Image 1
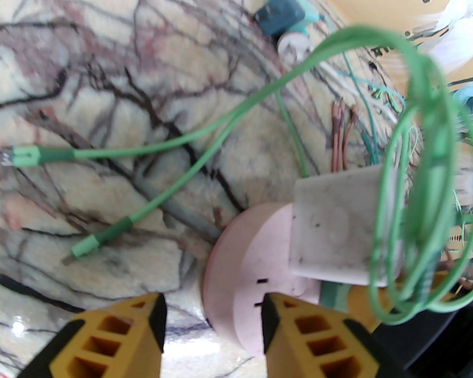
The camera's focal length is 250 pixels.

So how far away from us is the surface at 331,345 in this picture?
2.2 inches.
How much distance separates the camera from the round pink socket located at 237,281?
4.2 inches.
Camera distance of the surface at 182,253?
4.9 inches.
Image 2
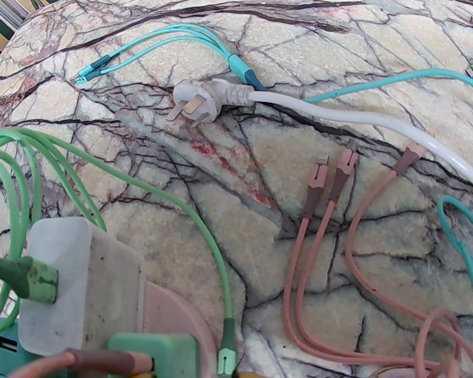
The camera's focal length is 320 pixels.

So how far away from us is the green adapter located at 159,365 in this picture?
3.6 inches.
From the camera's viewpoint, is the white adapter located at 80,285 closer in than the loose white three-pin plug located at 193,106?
Yes.
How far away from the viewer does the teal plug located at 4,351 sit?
3.6 inches.
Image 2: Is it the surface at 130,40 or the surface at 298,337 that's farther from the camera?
The surface at 130,40.
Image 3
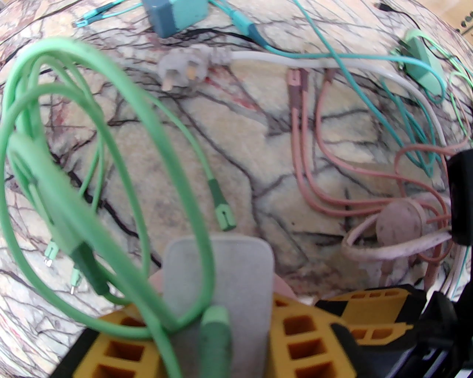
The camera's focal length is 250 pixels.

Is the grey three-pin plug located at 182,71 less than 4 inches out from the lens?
No.
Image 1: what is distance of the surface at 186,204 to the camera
5.1 inches.
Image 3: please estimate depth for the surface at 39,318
5.6 inches.
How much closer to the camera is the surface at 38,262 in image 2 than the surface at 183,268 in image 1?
1.4 inches.
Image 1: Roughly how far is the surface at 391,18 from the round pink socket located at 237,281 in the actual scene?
20.1 inches.
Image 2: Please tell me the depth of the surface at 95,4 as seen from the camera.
12.7 inches.
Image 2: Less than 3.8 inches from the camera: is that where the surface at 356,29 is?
No.
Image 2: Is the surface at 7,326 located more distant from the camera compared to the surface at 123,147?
No.
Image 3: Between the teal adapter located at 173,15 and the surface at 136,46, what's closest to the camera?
The teal adapter located at 173,15.
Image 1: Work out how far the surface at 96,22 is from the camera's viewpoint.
4.3 inches.
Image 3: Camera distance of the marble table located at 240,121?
6.2 inches.
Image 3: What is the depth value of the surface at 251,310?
2.5 inches.
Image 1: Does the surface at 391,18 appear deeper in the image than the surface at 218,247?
Yes.
